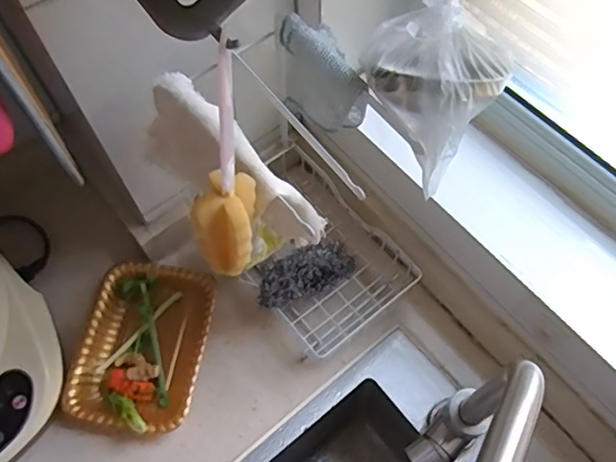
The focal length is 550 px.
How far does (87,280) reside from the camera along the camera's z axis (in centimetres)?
69.8

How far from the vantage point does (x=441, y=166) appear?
0.44 metres

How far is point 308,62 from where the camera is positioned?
0.49 m

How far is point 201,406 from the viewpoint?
2.077ft

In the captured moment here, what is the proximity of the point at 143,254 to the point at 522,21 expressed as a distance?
61.1 centimetres

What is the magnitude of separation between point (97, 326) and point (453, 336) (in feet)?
1.39

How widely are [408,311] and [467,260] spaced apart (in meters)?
0.10

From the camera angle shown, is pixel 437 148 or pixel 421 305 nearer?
pixel 437 148

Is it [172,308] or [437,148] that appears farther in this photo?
[172,308]

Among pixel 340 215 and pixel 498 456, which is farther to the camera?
pixel 340 215

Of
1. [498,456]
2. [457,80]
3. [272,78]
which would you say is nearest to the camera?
[498,456]

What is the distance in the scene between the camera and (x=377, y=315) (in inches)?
26.12

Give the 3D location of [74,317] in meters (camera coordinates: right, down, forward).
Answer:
(-0.283, 0.105, 0.678)

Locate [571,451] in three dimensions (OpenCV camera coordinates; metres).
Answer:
(0.287, 0.240, 0.601)

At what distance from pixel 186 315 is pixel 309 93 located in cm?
32.8

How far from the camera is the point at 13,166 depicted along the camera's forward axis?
768 millimetres

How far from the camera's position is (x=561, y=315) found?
538 millimetres

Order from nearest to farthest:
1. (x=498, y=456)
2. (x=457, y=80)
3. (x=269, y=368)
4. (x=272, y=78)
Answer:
1. (x=498, y=456)
2. (x=457, y=80)
3. (x=272, y=78)
4. (x=269, y=368)

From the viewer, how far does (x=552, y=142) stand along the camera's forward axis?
59.1 centimetres

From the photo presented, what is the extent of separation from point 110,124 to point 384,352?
15.54 inches

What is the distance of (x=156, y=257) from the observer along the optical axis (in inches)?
27.71

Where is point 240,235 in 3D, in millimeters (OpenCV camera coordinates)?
(-46, 3, 382)

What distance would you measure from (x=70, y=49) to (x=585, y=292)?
1.709 ft
